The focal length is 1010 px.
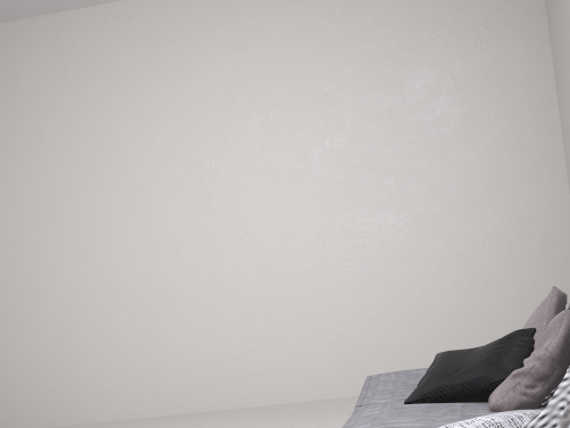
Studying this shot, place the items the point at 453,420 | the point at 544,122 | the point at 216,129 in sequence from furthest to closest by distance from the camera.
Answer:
the point at 216,129, the point at 544,122, the point at 453,420

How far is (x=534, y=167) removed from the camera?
718 cm

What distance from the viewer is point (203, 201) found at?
767 cm

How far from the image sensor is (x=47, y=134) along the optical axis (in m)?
7.95

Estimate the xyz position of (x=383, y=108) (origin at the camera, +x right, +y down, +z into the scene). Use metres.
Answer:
(0.72, -0.77, 7.41)

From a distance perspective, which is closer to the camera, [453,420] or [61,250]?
[453,420]

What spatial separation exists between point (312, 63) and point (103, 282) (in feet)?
7.62

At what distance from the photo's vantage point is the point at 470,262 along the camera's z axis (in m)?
7.25

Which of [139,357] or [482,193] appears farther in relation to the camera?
[139,357]

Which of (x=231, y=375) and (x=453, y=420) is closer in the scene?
(x=453, y=420)

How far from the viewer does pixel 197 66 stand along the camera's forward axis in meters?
7.71

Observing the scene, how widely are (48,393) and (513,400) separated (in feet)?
18.1

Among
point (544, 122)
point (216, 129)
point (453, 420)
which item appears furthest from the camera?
point (216, 129)

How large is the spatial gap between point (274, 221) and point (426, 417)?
4502mm

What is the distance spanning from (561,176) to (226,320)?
2675 millimetres

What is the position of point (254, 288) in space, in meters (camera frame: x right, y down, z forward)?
(-0.23, 0.57, 7.57)

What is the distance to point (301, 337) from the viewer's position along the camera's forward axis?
7481 mm

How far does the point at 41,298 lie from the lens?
791 cm

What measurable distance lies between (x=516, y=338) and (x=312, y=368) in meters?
4.09

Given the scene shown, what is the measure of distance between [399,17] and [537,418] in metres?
6.11

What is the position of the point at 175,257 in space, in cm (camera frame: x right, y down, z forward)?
(-84, 33, 770)

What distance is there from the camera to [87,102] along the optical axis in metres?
7.88

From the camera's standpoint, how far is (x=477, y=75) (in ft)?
23.9
